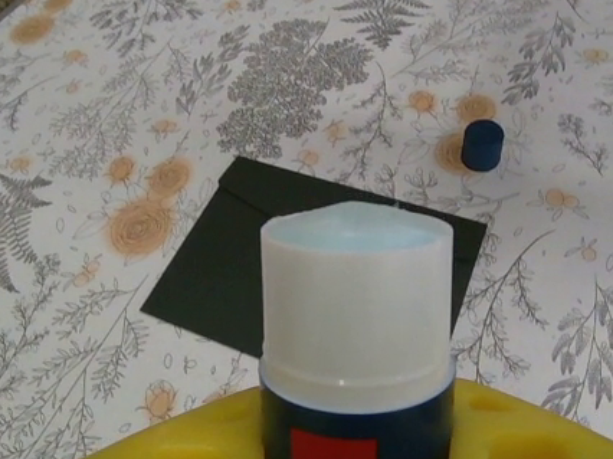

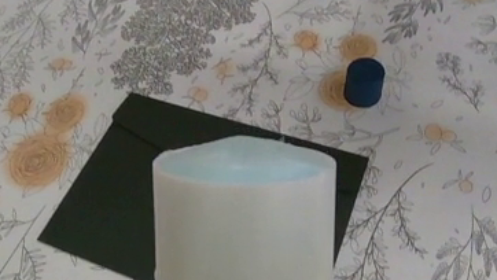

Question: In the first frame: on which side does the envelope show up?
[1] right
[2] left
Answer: [2]

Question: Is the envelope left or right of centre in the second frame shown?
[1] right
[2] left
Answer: [2]

